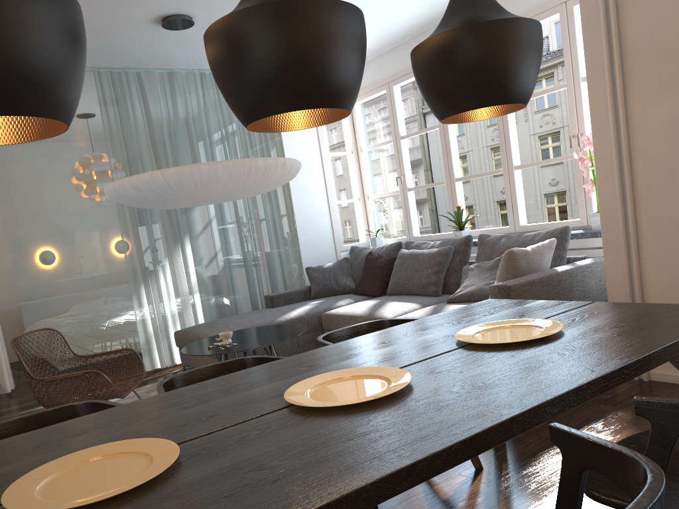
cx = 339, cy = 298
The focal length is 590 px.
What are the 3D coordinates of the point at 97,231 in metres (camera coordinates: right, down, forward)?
(-2.11, -0.59, 5.13)

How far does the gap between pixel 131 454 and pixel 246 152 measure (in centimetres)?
491

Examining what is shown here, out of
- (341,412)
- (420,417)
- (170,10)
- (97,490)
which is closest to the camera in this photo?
(97,490)

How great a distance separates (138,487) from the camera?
1169 mm

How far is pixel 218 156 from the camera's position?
5.73 m

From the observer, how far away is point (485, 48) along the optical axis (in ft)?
5.53

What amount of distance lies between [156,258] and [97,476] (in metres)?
4.38

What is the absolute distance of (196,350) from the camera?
12.3 feet

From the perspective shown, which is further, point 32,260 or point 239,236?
point 239,236

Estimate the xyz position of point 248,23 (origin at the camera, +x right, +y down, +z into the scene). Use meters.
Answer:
(-0.20, -0.61, 1.31)

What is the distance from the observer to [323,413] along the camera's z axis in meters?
1.45

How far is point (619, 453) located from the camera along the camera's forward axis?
3.37 feet

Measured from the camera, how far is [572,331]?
1890 millimetres

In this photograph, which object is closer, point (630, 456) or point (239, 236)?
point (630, 456)

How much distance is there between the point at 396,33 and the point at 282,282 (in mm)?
2657

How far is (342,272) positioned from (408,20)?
237 cm

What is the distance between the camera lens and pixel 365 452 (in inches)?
46.1

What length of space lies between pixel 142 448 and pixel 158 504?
322 mm

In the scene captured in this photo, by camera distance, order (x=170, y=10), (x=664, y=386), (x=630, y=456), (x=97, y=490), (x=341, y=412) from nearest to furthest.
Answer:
(x=630, y=456) < (x=97, y=490) < (x=341, y=412) < (x=664, y=386) < (x=170, y=10)

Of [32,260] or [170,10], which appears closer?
[170,10]

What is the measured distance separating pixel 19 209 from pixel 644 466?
503 cm

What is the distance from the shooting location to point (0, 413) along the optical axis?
16.1 feet

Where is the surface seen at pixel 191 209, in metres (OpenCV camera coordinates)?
(-1.41, -0.85, 5.59)
